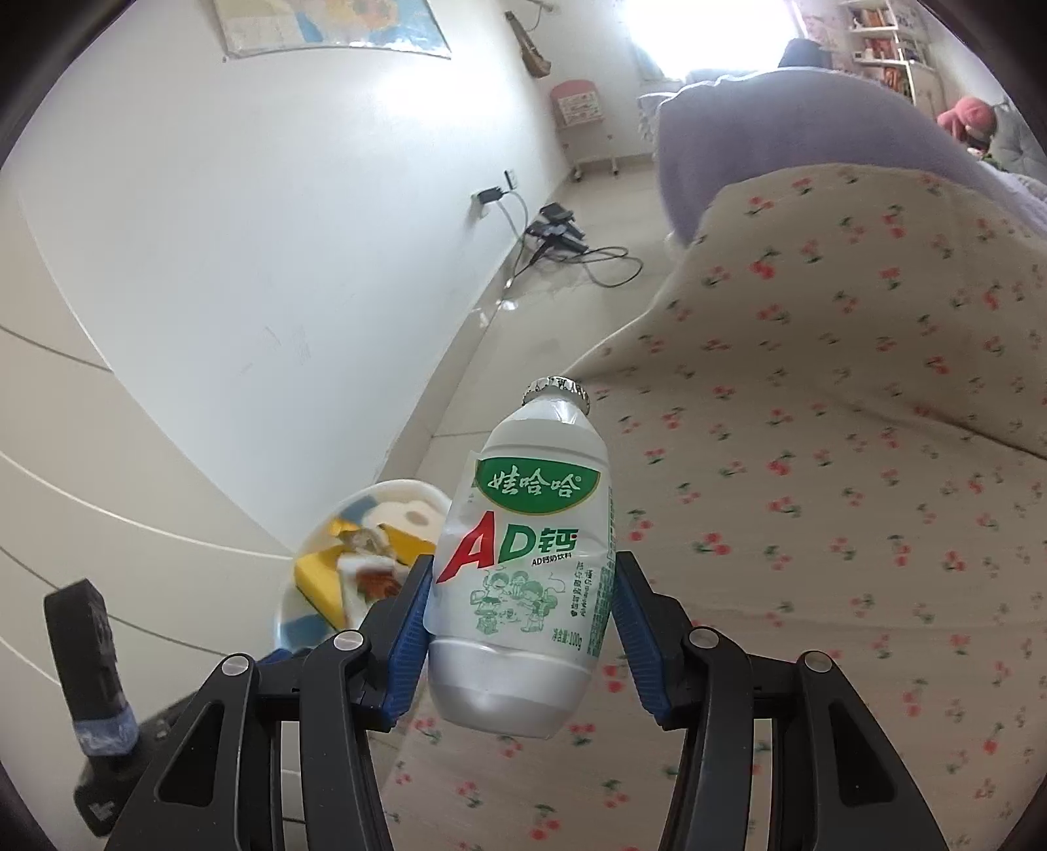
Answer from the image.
The width of the bottle is 50 mm.
The bottle lies at roughly 101 mm from the camera.
